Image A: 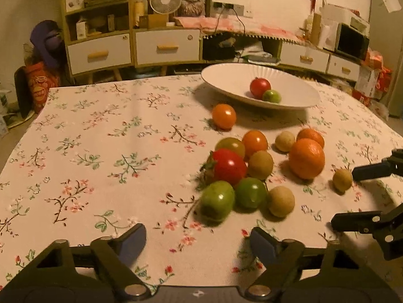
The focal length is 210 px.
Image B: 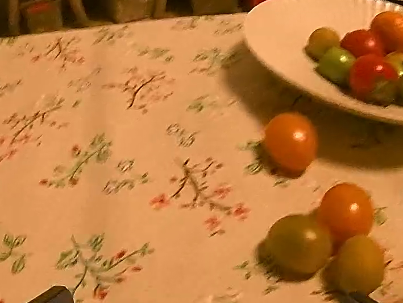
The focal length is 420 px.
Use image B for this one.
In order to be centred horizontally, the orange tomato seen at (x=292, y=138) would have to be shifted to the left.
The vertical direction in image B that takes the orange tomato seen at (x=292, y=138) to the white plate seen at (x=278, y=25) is up.
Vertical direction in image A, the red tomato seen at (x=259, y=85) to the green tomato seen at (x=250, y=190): down.
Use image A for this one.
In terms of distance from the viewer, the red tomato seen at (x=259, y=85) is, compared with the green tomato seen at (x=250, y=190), farther.
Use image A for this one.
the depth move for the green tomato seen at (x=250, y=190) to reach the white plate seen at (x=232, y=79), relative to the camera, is farther
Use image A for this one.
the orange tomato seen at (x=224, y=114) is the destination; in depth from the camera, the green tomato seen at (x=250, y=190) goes farther
